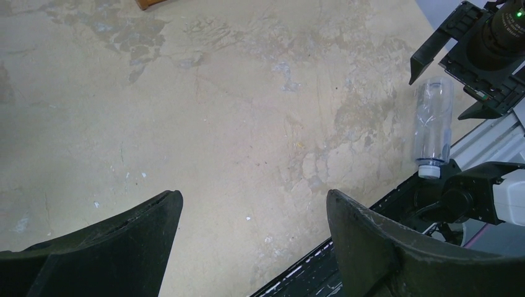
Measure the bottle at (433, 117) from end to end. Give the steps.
True size ≈ 18.0 cm
Edges: (431, 178), (435, 77)
Apparent size = √((435 - 431)² + (178 - 77)²) = 101 px
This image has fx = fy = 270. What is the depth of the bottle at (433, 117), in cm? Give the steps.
Depth = focal length × true size / apparent size = 270 × 18.0 / 101 = 48.1 cm
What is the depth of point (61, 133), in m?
0.367
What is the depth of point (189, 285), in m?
0.371
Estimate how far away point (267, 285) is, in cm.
39.5
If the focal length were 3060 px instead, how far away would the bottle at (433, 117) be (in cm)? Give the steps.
Depth = focal length × true size / apparent size = 3060 × 18.0 / 101 = 545.3 cm
